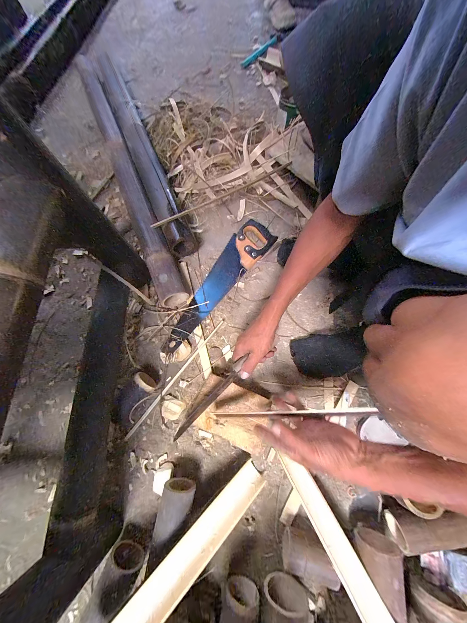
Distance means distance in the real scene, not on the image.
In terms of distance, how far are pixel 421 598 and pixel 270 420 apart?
0.371m

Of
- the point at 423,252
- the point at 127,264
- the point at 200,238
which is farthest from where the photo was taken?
the point at 200,238

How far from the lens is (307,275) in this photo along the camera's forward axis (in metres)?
0.387

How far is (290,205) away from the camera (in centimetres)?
66.3

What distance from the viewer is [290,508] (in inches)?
16.60

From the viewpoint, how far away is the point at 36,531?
0.410 meters

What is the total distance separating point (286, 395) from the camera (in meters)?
0.497

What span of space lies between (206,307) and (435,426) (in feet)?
1.604

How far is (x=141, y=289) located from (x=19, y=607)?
541 millimetres

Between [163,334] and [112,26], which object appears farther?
[112,26]

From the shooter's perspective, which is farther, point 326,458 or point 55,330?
point 55,330

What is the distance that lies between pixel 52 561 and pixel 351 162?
71.3cm

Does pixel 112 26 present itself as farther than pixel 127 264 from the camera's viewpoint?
Yes

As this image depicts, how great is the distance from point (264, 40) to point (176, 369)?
1416 millimetres

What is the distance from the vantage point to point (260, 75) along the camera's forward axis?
0.853 metres

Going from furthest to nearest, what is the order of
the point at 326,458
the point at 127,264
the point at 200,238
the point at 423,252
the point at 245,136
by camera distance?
the point at 245,136 > the point at 200,238 > the point at 127,264 > the point at 326,458 > the point at 423,252

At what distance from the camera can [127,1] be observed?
2.438ft

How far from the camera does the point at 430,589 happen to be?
350mm

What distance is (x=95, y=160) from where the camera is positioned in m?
0.728

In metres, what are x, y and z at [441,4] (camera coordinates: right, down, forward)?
(0.138, -0.204, 0.135)

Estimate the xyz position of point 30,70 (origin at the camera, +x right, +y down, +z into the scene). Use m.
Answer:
(-0.625, -0.743, 0.630)

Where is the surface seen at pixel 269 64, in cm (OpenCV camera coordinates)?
(14.7, -99.6, 82.4)

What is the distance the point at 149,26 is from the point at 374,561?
1686 mm
